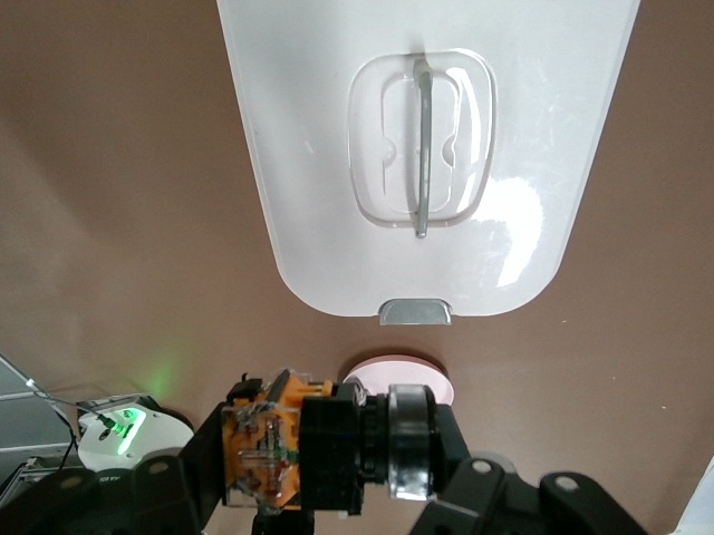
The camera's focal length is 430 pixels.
- In three-dimensional space, how far apart are point (592, 470) and point (441, 39)?
- 92.8cm
- In three-dimensional space, how far apart are point (51, 198) and point (142, 231)?
- 10.8cm
- In three-dimensional space, how far apart are point (505, 161) and point (317, 333)?
- 42.0cm
- What's the camera depth reading for point (135, 235)?
- 54.6cm
- How do point (51, 198) and point (441, 39) compare, which is closer to the camera?
- point (441, 39)
